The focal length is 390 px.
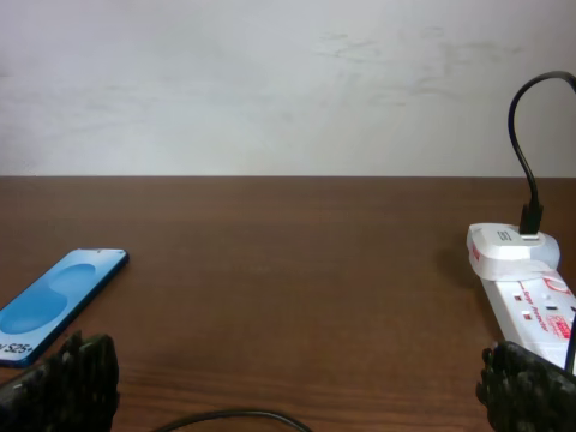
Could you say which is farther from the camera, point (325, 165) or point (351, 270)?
point (325, 165)

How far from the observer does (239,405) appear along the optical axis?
0.913 feet

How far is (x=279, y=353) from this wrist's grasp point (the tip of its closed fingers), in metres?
0.236

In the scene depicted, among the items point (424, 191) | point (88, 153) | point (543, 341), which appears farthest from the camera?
point (88, 153)

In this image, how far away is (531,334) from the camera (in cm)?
28.4

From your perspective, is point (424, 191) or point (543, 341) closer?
point (543, 341)

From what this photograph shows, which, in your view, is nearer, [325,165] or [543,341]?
[543,341]

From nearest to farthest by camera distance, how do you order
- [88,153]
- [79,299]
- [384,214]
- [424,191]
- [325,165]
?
[79,299] → [384,214] → [424,191] → [325,165] → [88,153]

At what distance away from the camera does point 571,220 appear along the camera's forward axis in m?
0.466

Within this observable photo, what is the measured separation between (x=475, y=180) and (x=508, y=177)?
5.7cm

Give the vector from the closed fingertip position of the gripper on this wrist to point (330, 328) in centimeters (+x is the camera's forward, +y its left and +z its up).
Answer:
(24.2, -3.3, -6.3)

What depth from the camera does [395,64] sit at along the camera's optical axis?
53.9cm

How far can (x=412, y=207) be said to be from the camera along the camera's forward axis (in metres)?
0.523

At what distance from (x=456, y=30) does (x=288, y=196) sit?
0.322 metres

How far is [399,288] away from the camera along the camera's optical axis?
376mm

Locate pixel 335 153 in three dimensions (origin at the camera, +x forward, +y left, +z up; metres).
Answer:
(0.614, -0.076, 0.100)

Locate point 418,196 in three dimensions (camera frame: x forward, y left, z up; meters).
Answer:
(0.551, -0.188, 0.028)

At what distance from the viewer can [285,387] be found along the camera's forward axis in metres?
0.288

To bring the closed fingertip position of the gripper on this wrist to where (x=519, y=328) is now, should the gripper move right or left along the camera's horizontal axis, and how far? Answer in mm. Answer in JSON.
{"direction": "right", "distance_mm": 175}

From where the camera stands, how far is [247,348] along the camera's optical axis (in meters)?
0.323

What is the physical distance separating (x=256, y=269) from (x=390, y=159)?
0.308m

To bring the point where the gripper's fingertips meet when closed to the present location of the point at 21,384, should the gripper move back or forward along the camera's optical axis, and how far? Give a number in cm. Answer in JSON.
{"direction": "back", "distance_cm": 2.5}

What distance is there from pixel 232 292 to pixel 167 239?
0.143 metres

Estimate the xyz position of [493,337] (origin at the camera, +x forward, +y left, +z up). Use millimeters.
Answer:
(314, -171, -101)

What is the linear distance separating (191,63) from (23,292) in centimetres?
37.1

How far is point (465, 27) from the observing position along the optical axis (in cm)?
50.5

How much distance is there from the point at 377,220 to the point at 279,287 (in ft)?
0.574
